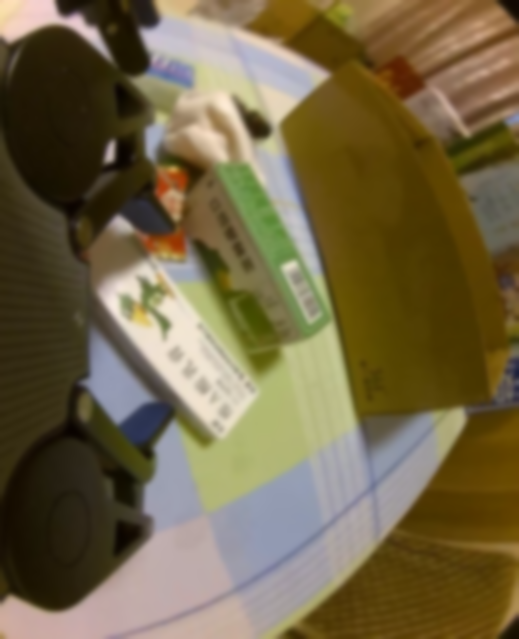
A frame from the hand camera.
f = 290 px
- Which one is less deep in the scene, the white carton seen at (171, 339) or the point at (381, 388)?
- The closer one is the white carton seen at (171, 339).
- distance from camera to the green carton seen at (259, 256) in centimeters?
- Close to 16.4 centimetres.
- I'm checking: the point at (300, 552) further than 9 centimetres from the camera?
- yes
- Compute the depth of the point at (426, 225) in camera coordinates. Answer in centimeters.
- Maybe 18.3 centimetres.
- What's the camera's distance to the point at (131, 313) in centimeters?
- About 14.0 centimetres.
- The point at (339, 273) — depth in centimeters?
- 26.1 centimetres.
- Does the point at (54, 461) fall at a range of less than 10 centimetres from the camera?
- yes
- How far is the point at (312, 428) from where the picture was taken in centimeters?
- That's 22.4 centimetres.
